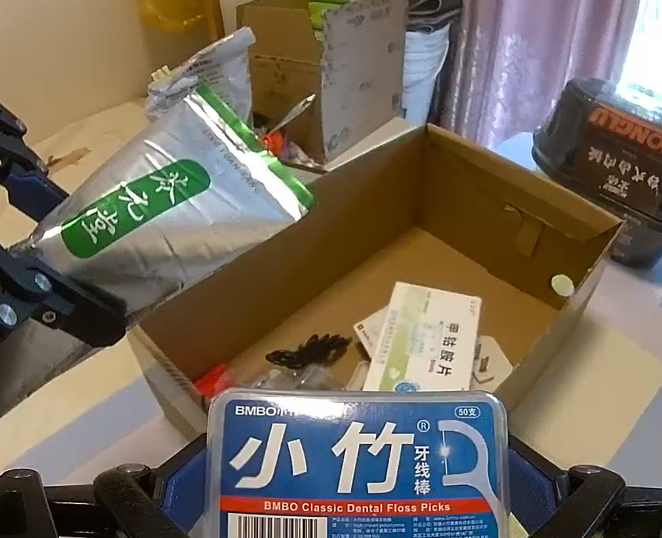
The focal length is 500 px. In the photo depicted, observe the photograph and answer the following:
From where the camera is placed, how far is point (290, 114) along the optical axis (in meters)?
1.101

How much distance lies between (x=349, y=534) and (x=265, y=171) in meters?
0.139

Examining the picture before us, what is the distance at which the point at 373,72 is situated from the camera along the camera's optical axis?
1.227 meters

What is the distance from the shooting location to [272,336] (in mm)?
434

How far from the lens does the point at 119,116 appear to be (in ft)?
4.605

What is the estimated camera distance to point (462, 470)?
0.366 feet

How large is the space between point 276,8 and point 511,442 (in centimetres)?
112.1

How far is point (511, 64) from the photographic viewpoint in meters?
1.421

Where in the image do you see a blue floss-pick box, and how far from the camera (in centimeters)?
(360,490), 11.0 centimeters

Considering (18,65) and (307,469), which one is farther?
(18,65)

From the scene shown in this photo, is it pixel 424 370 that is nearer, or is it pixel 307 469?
pixel 307 469

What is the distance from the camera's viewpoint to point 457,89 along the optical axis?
5.062 feet

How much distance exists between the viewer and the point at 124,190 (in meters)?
0.175

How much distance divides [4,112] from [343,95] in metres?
1.052

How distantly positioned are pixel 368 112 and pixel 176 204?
117.6 cm

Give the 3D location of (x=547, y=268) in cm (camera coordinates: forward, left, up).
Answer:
(43.5, -19.5, 0.3)

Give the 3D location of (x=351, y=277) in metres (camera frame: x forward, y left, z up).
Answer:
(0.484, -0.019, -0.008)

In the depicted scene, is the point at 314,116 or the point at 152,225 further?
the point at 314,116
